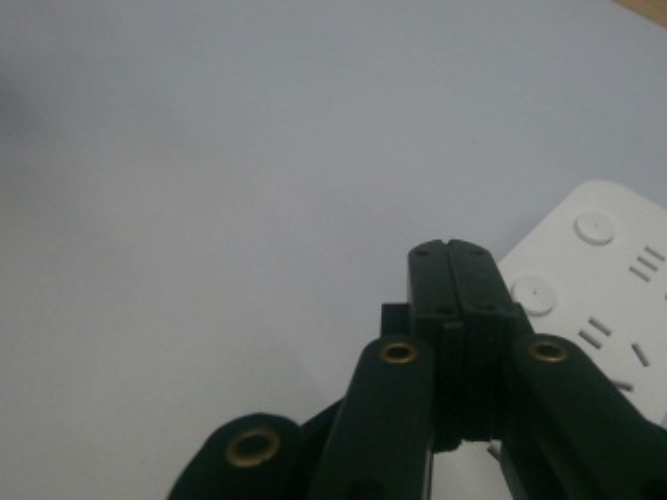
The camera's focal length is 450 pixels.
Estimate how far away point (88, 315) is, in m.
0.171
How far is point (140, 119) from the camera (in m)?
0.239
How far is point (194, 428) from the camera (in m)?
0.149
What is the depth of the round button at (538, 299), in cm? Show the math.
Actual size ≈ 1.3 cm
Endpoints: (522, 279), (548, 311)
Apparent size = sqrt((548 - 522)^2 + (311 - 279)^2) = 41 px
Depth = focal length * actual size / apparent size = 450 * 1.3 / 41 = 14.3 cm
